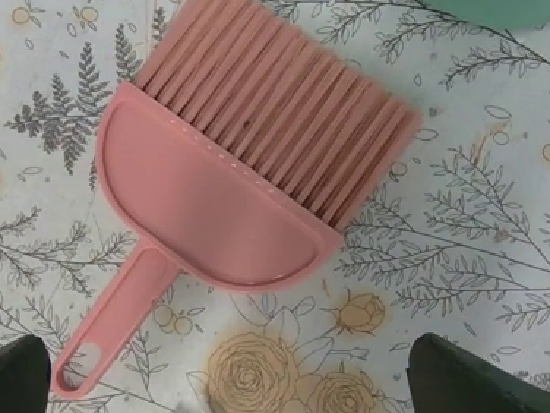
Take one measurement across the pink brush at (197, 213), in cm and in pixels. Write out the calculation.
Physical span ≈ 19.2 cm
Edge pixels: (69, 397), (316, 44)
Span in pixels = √((316 - 69)² + (397 - 44)²) = 431 px
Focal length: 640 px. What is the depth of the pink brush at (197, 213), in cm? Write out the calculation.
Distance from the camera = focal length · physical span / span in pixels = 640 · 19.2 / 431 = 28.5 cm
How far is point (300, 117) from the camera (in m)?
0.28
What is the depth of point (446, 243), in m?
0.27
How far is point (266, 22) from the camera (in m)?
0.28
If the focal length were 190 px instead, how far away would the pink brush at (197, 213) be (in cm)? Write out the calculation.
Distance from the camera = focal length · physical span / span in pixels = 190 · 19.2 / 431 = 8.5 cm
